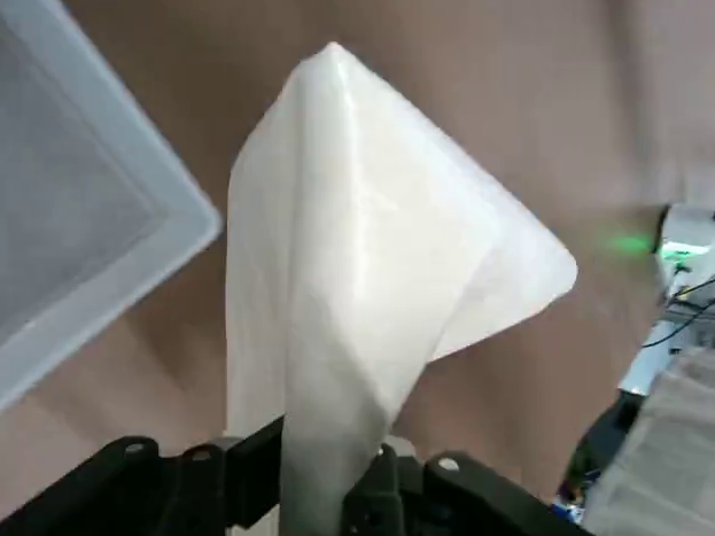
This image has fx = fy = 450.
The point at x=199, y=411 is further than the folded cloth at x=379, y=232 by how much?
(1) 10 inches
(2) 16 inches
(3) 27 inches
(1)
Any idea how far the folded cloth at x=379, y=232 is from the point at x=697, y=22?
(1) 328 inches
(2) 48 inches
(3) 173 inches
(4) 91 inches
(2)
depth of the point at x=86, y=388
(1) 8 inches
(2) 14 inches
(2)
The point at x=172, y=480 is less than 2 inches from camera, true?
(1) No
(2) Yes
(1)
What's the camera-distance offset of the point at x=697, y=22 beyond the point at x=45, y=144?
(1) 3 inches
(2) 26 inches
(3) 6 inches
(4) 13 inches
(2)
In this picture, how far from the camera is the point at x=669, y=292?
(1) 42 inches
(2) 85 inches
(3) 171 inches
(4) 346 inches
(1)
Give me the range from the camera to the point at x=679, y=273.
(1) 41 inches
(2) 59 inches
(1)
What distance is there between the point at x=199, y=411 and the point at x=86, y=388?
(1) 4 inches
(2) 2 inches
(1)
